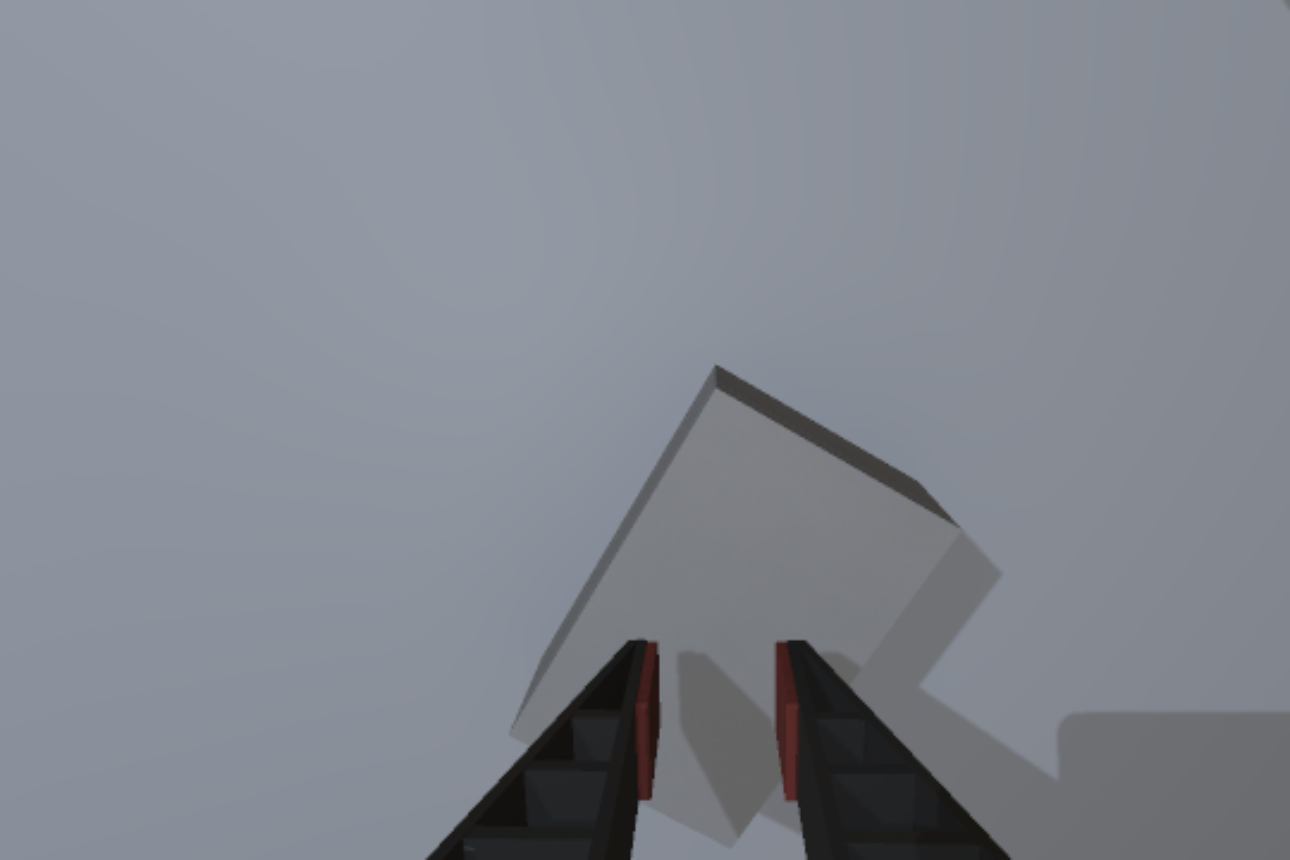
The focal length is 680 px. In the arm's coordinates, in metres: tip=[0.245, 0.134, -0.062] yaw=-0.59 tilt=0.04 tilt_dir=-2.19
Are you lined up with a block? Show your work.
Block: pixel (739, 586)
Going straight down, the gripper lands at: (716, 646)
Gap right in the image ≈ 0.006 m
Gap up in the image ≈ 0.013 m
Image right, in the arm's axes = (cos(yaw), sin(yaw)) = (cos(-0.59), sin(-0.59)) = (0.831, -0.556)
Image up, in the arm's axes = (-sin(yaw), cos(yaw)) = (0.556, 0.831)
Move = gap right × image right + gap up × image up = 0.006 × (0.831, -0.556) + 0.013 × (0.556, 0.831) = (0.012, 0.007) m
Target = tip + move = (0.245, 0.134) + (0.012, 0.007) = (0.257, 0.141) m
Length of the move = √(0.012² + 0.007²) = 0.014 m
Lined up (within 0.02 m)? 0.014 < 0.02, so yes
